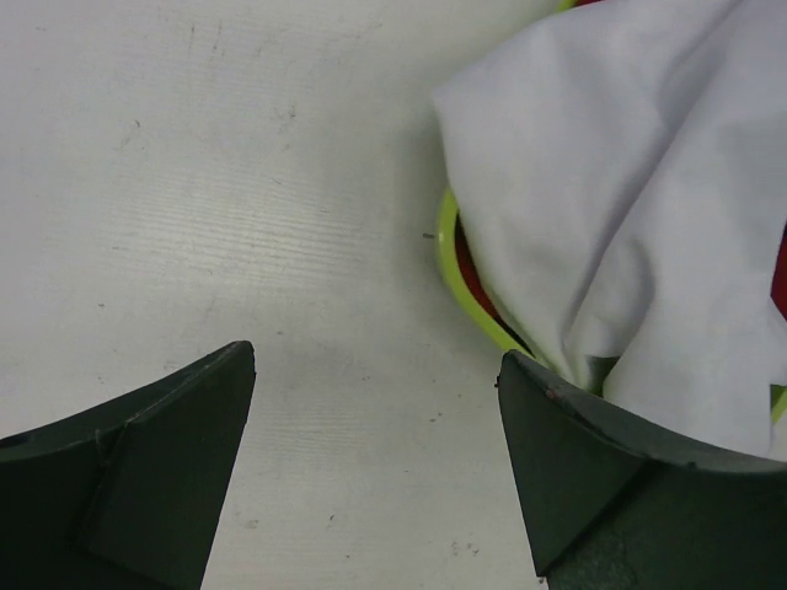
Prompt: How far does the white cloth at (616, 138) sit from the gripper fingertips? Tell me briefly.
Response: Approximately 181 mm.

